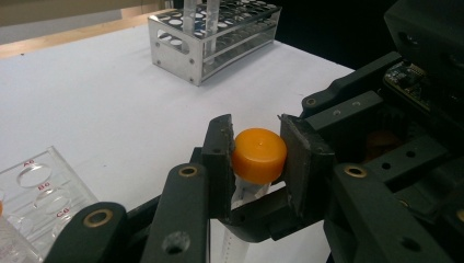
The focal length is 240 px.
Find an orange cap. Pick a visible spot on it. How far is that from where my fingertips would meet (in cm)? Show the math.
Where the fingertips would meet: pixel (252, 135), depth ≈ 11.2 cm
Orange cap: pixel (259, 151), depth ≈ 9.6 cm
Forward = object depth − fingertip depth = 9.6 − 11.2 = -1.6 cm
Right of the fingertips ≈ 0.1 cm
Down from the fingertips ≈ 0.6 cm
Distance = √(forward² + right² + down²) = √((-1.6)² + 0.1² + 0.6²) = 1.7 cm
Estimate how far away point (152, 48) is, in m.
0.37
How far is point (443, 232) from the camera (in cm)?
6.1
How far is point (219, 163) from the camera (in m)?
0.08
